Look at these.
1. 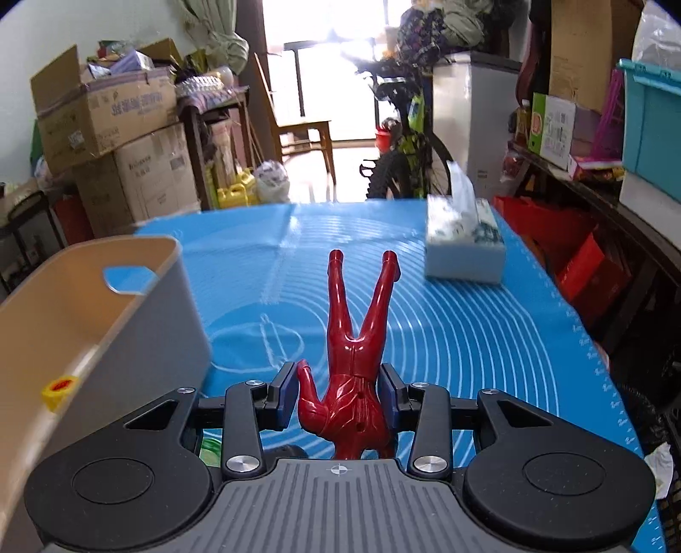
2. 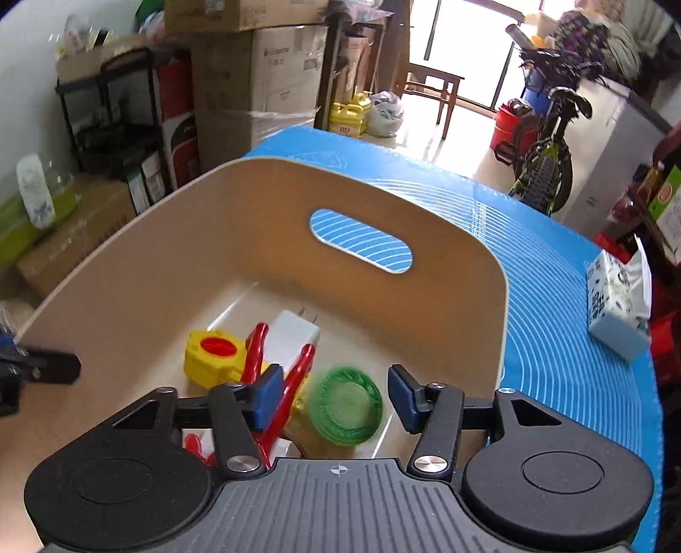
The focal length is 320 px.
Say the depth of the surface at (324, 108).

~110.4 cm

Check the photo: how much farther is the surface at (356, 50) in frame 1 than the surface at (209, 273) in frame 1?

~191.9 cm

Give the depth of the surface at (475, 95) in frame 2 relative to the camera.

~236.9 cm

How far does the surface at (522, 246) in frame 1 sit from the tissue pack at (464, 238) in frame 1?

~15.3 cm

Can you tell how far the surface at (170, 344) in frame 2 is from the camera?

~21.6 cm

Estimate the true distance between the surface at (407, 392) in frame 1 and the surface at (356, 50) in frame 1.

~323.4 cm

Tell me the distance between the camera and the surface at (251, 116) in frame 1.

~175.0 cm

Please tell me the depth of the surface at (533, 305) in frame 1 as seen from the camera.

~30.0 cm

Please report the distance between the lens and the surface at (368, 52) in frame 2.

~136.6 cm

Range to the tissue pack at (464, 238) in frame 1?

~31.5 cm

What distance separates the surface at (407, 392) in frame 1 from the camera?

~10.1 cm

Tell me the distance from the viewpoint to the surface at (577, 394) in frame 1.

~20.7 cm

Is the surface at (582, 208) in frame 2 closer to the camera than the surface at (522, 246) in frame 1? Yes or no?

no

